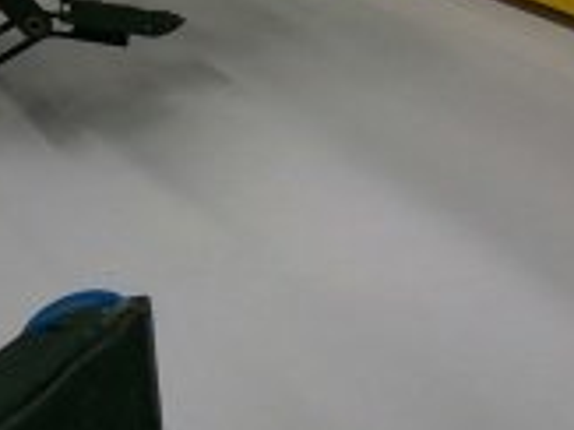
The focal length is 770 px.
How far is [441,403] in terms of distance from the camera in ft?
0.60

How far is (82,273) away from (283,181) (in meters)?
0.07

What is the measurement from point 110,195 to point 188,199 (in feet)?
0.09

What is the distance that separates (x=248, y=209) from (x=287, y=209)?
0.042 ft

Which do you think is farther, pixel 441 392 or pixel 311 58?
pixel 311 58

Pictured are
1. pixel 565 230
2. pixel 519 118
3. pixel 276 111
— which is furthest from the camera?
pixel 276 111

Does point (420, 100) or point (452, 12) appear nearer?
point (420, 100)

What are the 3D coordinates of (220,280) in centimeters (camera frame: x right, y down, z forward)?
(-1.8, 1.9, 23.3)

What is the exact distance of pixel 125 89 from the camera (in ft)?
1.09

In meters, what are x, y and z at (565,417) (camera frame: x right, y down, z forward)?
(0.066, 0.048, 0.172)

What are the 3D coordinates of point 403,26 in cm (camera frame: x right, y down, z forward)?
(5.1, -8.2, 33.7)

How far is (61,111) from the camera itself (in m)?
0.33

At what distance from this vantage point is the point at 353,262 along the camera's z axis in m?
0.23

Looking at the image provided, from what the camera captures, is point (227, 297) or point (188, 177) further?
point (188, 177)

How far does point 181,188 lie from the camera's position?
0.27 m

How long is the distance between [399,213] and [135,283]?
0.268 ft

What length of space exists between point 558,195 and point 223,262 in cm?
10.6

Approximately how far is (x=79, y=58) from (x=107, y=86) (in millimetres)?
33

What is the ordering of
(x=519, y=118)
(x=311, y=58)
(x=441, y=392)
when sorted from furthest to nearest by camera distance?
(x=311, y=58) > (x=519, y=118) > (x=441, y=392)

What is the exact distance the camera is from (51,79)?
1.148 ft

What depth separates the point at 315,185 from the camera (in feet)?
0.86

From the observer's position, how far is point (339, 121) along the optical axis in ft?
0.94

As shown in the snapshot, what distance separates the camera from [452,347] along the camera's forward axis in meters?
0.20
